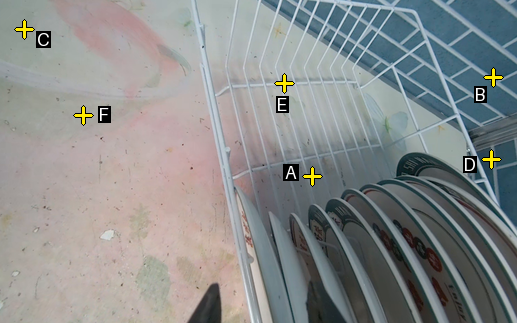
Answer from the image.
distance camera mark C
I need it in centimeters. 27.4 cm
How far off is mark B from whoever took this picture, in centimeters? 42.5 cm
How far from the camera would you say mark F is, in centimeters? 26.9 cm
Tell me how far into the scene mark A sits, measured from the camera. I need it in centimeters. 34.6 cm
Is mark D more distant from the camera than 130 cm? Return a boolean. false
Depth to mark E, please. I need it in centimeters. 37.0 cm
